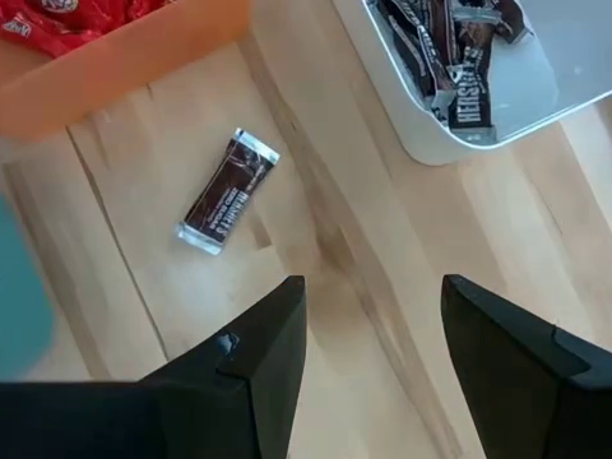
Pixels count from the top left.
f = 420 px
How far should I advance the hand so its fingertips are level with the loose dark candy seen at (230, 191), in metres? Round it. 0.15
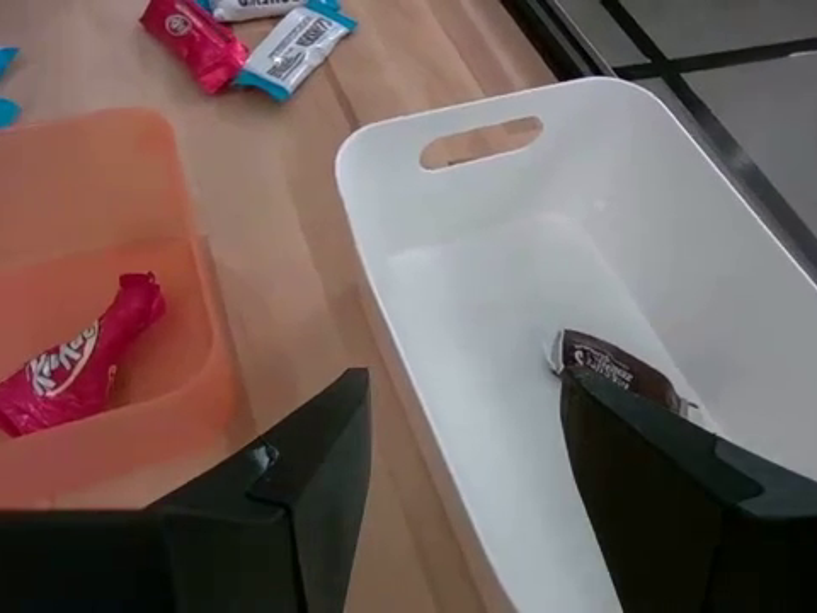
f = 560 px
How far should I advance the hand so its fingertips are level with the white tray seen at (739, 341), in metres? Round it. 0.10
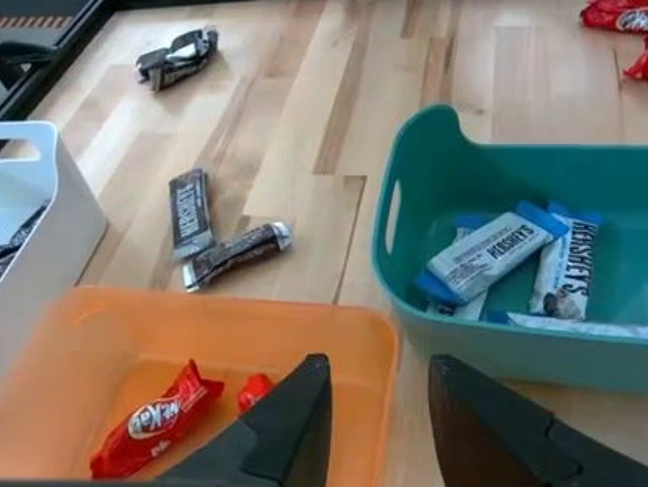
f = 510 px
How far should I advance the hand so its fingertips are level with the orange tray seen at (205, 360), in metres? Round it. 0.15
